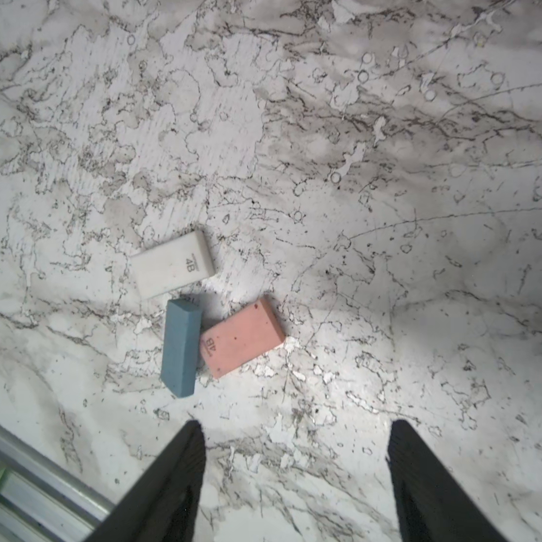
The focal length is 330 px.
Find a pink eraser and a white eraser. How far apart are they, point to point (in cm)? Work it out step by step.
Pink eraser: pixel (248, 334), depth ≈ 17.5 cm
White eraser: pixel (176, 263), depth ≈ 18.1 cm
Difference across the image ≈ 5.4 cm
Depth difference = 18.1 − 17.5 = 0.6 cm
Straight-line distance = √(difference across the image² + depth difference²) = √(5.4² + 0.6²) = 5.4 cm
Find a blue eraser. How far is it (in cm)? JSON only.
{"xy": [183, 314], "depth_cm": 17.5}
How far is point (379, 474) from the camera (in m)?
0.174
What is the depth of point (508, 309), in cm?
15.6
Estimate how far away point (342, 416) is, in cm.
17.6
